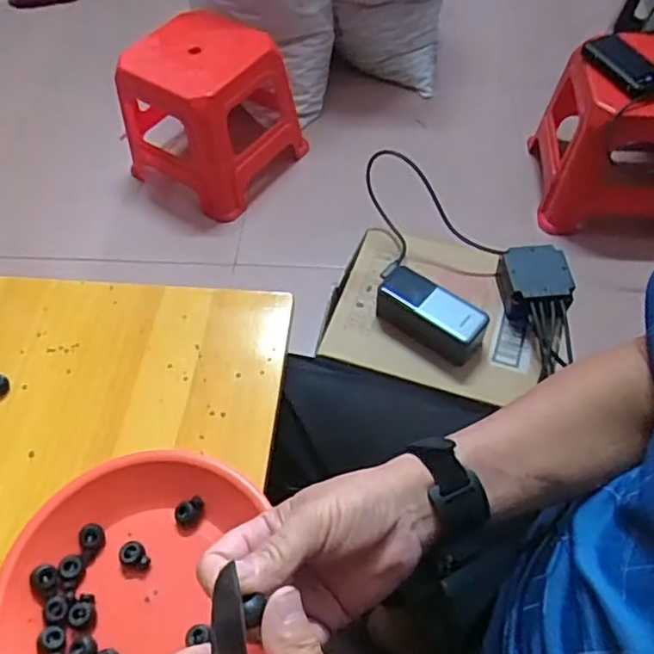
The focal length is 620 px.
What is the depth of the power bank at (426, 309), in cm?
75.3
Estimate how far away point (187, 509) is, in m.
0.459
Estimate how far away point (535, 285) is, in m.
0.752
